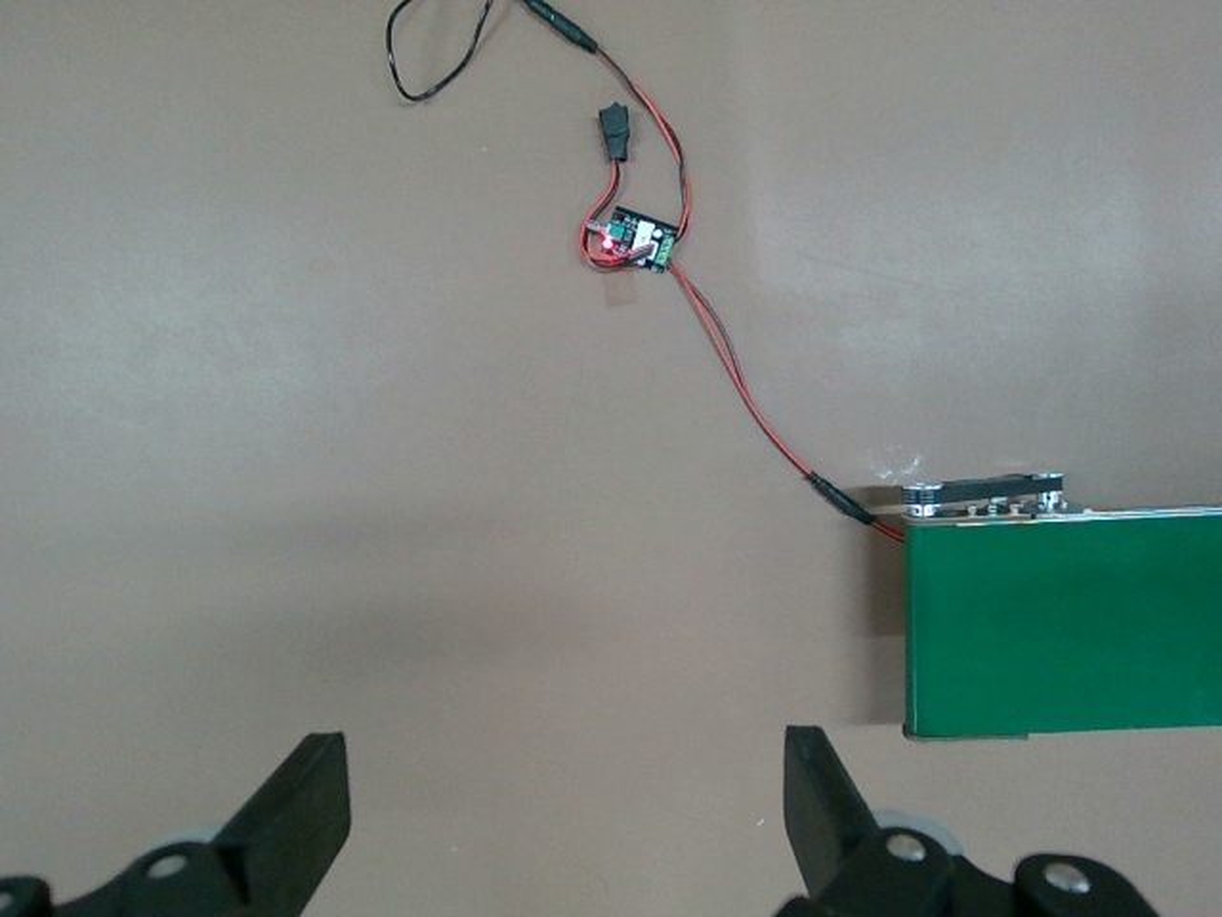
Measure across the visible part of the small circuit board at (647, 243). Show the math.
Physical size ≈ 5.0 cm
Endpoints: (606, 229), (671, 251)
Apparent size = √((671 - 606)² + (251 - 229)²) = 69 px
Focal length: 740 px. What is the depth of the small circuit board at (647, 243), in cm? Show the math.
Depth = focal length × physical size / apparent size = 740 × 5.0 / 69 = 53.6 cm
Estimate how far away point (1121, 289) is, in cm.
54.0
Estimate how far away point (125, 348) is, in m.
0.57
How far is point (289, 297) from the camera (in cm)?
55.8
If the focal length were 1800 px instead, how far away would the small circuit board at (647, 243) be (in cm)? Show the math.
Depth = focal length × physical size / apparent size = 1800 × 5.0 / 69 = 130.4 cm
